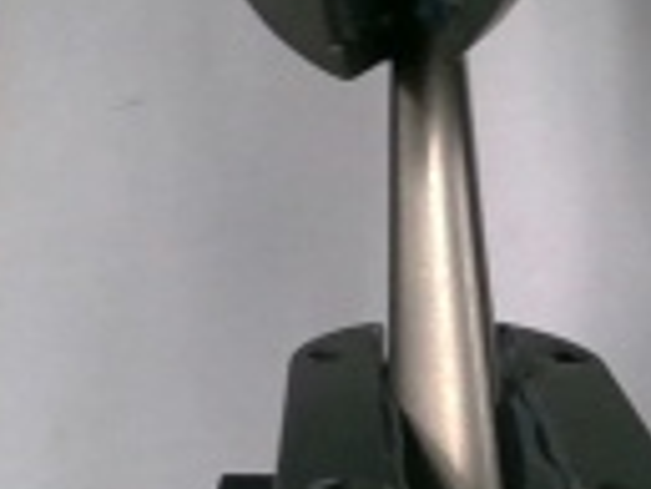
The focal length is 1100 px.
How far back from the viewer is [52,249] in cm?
18.4

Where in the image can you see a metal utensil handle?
(446,310)

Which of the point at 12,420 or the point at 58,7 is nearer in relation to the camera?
the point at 12,420

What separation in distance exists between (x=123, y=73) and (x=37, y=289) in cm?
4.1

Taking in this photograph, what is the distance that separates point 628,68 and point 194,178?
70mm

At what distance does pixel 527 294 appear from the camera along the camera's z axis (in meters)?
0.15

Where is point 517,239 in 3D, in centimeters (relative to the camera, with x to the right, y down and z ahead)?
(2.7, 0.0, 15.8)

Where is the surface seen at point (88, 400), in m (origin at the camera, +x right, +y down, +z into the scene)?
(-0.037, 0.025, 0.170)

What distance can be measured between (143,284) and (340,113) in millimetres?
41

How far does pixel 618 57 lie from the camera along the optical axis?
0.541ft

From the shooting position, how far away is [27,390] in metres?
0.17

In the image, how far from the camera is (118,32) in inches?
7.81

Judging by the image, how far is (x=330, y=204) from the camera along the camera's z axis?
170 millimetres

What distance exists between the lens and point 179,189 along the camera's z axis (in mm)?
180

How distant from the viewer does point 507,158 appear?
0.538 feet
